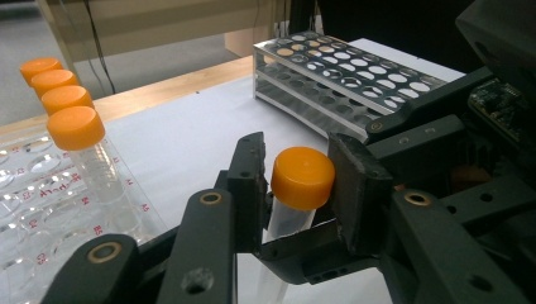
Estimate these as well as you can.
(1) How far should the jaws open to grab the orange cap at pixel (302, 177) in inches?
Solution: 0.8 inches, roughly.
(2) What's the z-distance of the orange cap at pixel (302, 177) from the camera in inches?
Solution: Depth: 3.6 inches.
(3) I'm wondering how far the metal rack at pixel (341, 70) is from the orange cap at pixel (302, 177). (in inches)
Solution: Looks like 8.8 inches.
